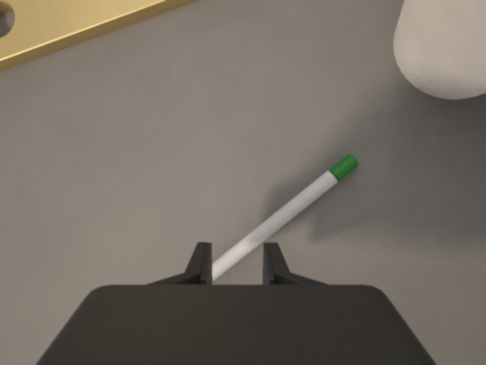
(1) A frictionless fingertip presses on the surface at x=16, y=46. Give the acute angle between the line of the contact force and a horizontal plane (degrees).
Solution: 90°.
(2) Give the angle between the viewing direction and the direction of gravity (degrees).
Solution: 9°.
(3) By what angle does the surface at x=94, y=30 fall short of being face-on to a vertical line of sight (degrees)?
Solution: 89°.
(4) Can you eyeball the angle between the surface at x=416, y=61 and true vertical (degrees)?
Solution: 7°.
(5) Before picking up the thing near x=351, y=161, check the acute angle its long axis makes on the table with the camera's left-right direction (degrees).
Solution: 39°.
